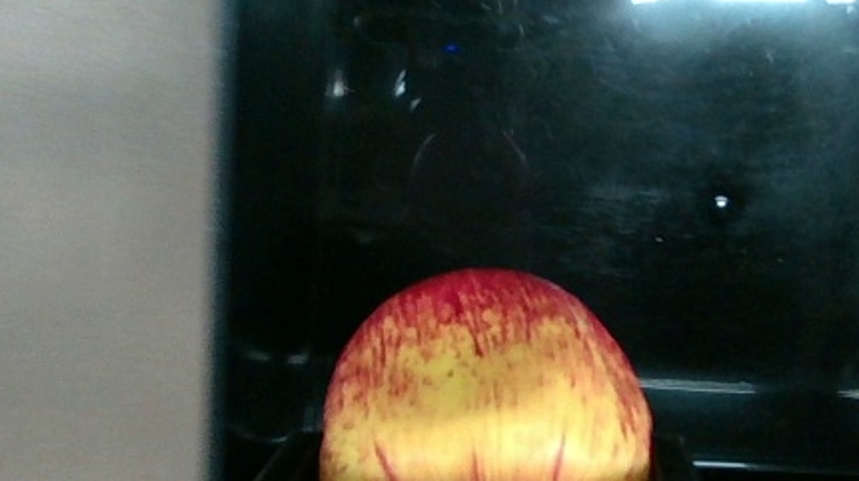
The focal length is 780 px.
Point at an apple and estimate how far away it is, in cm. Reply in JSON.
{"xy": [484, 454], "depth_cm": 12.6}
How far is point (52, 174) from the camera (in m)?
0.270
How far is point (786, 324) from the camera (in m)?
0.307
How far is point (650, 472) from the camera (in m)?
0.143
